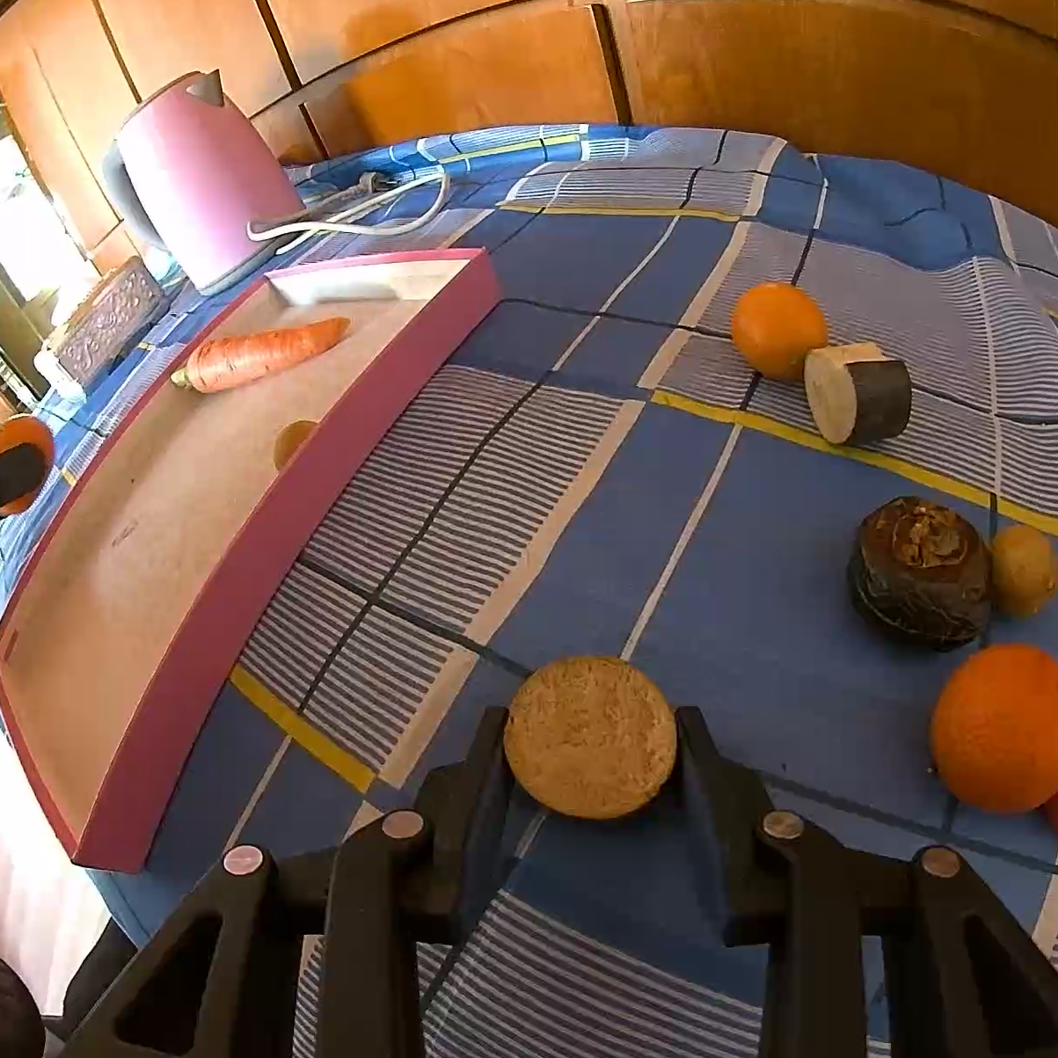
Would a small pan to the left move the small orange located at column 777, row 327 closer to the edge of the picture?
Yes.

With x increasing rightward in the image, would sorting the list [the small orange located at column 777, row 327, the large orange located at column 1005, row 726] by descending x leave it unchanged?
No.

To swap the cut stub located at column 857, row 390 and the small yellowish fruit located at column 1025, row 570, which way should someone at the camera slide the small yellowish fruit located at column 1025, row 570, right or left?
Left.

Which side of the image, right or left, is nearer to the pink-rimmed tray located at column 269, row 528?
Left.

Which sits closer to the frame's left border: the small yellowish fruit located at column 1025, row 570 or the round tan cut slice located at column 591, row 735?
The round tan cut slice.

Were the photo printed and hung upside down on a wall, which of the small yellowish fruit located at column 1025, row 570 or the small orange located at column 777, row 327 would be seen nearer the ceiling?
The small yellowish fruit.

